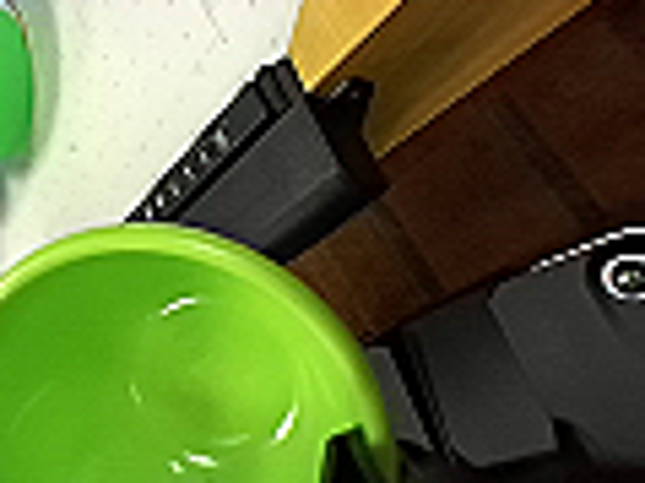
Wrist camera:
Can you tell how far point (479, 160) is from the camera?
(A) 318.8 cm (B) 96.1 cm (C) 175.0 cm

B

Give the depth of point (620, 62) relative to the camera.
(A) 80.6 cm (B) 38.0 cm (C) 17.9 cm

A

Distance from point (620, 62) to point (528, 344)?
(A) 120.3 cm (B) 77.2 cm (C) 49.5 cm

C

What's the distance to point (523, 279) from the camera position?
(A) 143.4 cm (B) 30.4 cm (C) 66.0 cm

C

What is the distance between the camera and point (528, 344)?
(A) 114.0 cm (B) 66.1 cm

B

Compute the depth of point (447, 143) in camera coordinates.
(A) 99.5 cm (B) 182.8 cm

A

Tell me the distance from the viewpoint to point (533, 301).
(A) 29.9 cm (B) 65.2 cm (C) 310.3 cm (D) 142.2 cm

B

